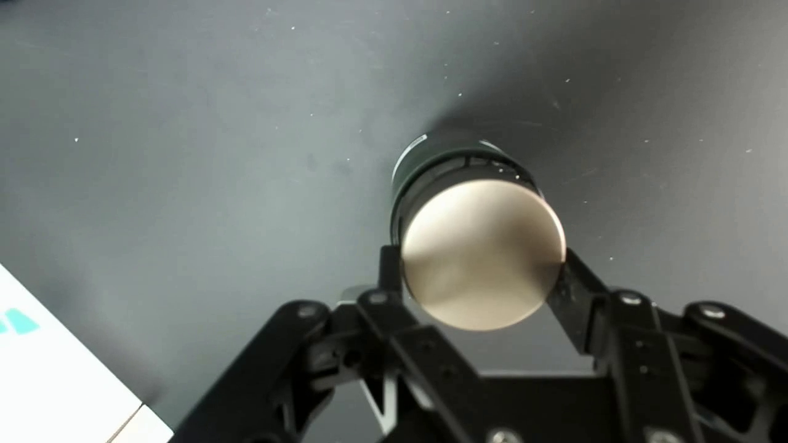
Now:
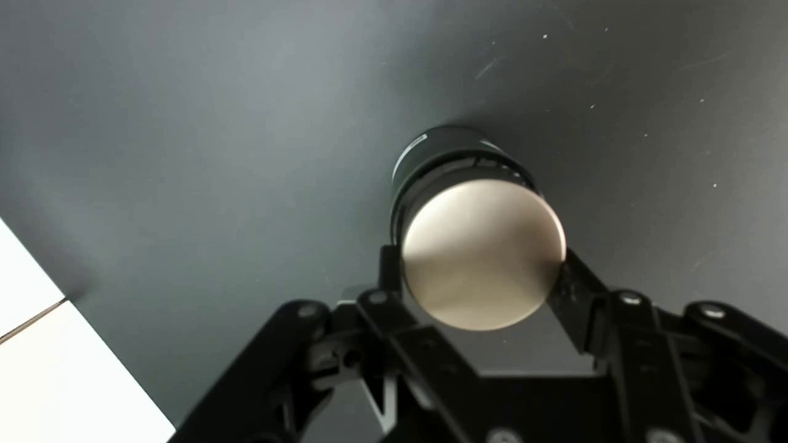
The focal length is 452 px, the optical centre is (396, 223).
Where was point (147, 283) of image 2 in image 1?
[201, 385]
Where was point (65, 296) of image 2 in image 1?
[142, 402]
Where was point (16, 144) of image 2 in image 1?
[97, 299]
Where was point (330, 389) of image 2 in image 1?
on the gripper
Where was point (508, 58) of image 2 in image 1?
hidden
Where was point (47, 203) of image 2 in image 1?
[123, 337]
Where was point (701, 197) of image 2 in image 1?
[602, 267]
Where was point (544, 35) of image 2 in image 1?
hidden
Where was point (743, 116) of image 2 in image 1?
[617, 208]
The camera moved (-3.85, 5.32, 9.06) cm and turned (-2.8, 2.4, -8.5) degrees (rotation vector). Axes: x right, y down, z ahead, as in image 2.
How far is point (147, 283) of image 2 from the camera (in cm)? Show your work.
Same point in image 1: (201, 385)
Lens distortion: small
With the camera's turn undone = (201, 385) rotated by (2.8, -2.4, 8.5) degrees = (161, 332)
Shift in y = 332 - 283 = 49 px
Pixels from centre = 332 - 223 = 109 px
Depth = (focal length * move down - pixels from centre * move ahead) / shift = (452 * 5.32 - 109 * 9.06) / 49 = (2404.64 - 987.54) / 49 = 1417.1 / 49 = 28.9 cm
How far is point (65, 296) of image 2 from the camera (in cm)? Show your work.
Same point in image 1: (142, 402)
Lens distortion: small
With the camera's turn undone = (142, 402) rotated by (2.8, -2.4, 8.5) degrees = (98, 340)
Shift in y = 340 - 296 = 44 px
Pixels from centre = 340 - 223 = 117 px
Depth = (focal length * move down - pixels from centre * move ahead) / shift = (452 * 5.32 - 117 * 9.06) / 44 = (2404.64 - 1060.02) / 44 = 1344.62 / 44 = 30.6 cm
